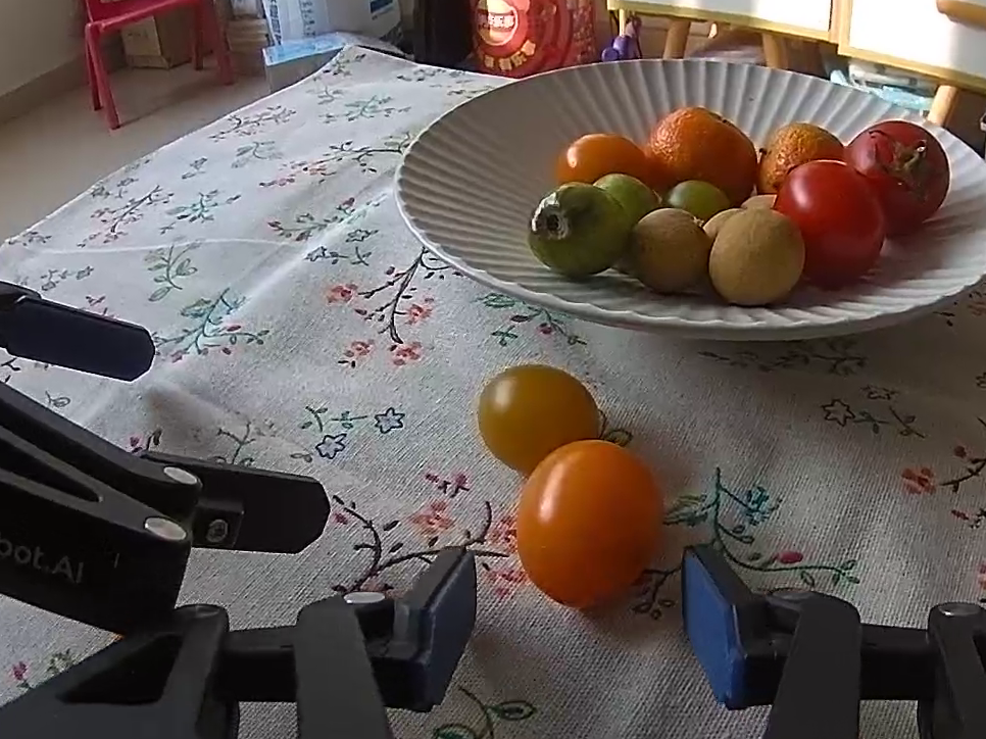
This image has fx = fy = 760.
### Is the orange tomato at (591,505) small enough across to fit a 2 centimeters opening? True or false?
false

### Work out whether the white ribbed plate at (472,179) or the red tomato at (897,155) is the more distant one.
white ribbed plate

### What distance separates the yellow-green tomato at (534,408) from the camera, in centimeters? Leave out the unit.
18

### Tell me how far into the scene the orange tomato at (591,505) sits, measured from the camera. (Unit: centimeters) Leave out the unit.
15

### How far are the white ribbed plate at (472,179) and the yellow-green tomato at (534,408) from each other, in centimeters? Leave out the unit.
11

